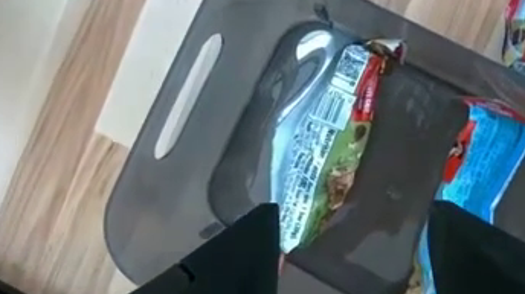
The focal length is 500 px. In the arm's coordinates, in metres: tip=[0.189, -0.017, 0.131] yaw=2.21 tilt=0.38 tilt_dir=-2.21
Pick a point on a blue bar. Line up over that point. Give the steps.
Blue bar: pixel (484, 159)
Going straight down, the gripper lands at: (365, 181)
Offset right in the image ≈ 0.051 m
Offset up in the image ≈ 0.012 m
Image right, in the arm's axes = (cos(yaw), sin(yaw)) = (cos(2.21), sin(2.21)) = (-0.597, 0.803)
Image up, in the arm's axes = (-sin(yaw), cos(yaw)) = (-0.803, -0.597)
Move = offset right × image right + offset up × image up = 0.051 × (-0.597, 0.803) + 0.012 × (-0.803, -0.597) = (-0.040, 0.034) m
New position = tip + move = (0.189, -0.017) + (-0.040, 0.034) = (0.149, 0.017) m
Distance to move = √((-0.040)² + 0.034²) = 0.052 m
Lined up before moving (within 0.02 m)? 0.052 ≥ 0.02, so no
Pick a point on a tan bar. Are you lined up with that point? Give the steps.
Tan bar: pixel (331, 143)
Going straight down, the gripper lands at: (365, 181)
Offset right in the image ≈ -0.014 m
Offset up in the image ≈ 0.019 m
Image right, in the arm's axes = (cos(yaw), sin(yaw)) = (cos(2.21), sin(2.21)) = (-0.597, 0.803)
Image up, in the arm's axes = (-sin(yaw), cos(yaw)) = (-0.803, -0.597)
Move = offset right × image right + offset up × image up = -0.014 × (-0.597, 0.803) + 0.019 × (-0.803, -0.597) = (-0.007, -0.023) m
New position = tip + move = (0.189, -0.017) + (-0.007, -0.023) = (0.182, -0.040) m
Distance to move = √((-0.007)² + (-0.023)²) = 0.024 m
Lined up (within 0.02 m)? 0.024 ≥ 0.02, so no
